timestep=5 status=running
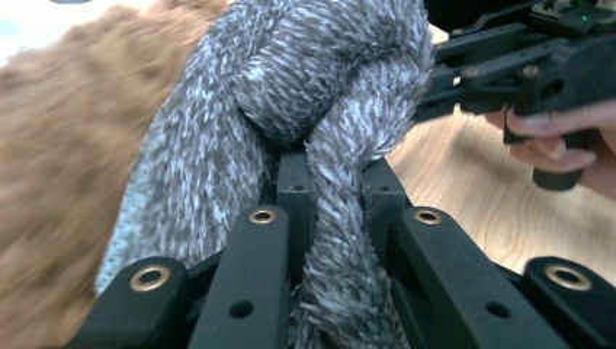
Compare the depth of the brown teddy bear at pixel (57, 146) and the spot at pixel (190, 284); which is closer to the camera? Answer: The spot at pixel (190, 284)
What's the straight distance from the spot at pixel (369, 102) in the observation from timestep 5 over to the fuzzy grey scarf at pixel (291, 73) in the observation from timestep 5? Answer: About 2.6 centimeters
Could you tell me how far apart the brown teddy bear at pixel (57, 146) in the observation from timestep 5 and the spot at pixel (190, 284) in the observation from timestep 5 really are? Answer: About 19.4 centimeters
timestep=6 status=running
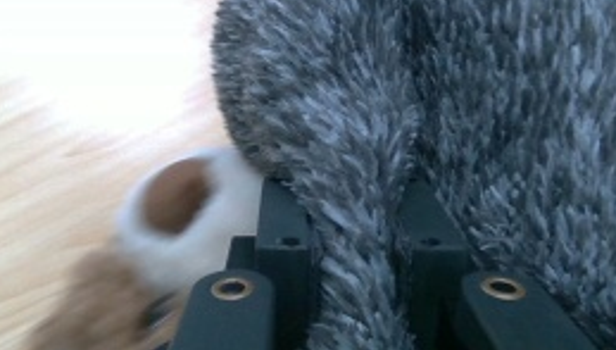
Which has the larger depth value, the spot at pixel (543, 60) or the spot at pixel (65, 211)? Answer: The spot at pixel (65, 211)
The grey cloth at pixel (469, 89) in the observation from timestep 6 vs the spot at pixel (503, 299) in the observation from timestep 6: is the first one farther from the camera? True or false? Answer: True
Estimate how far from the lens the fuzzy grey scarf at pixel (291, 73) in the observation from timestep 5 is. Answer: About 9.5 centimeters
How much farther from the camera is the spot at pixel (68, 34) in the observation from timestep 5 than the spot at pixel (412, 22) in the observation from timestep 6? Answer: 13.4 centimeters
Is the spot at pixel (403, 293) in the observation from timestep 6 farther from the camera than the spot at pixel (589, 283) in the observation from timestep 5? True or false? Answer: True
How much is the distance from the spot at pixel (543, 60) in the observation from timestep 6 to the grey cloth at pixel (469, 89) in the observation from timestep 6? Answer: About 1.5 centimeters
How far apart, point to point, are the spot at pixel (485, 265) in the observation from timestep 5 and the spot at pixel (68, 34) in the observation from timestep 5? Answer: About 32.7 centimeters
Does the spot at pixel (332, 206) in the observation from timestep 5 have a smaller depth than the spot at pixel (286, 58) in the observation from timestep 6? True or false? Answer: True
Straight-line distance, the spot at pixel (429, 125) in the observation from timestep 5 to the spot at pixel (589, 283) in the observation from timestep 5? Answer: About 22.3 centimeters
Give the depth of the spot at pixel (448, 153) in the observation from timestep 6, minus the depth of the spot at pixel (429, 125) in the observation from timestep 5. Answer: -15.0 centimeters
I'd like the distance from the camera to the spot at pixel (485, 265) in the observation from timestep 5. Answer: About 5.9 centimeters
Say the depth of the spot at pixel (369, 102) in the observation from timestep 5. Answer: About 9.8 centimeters
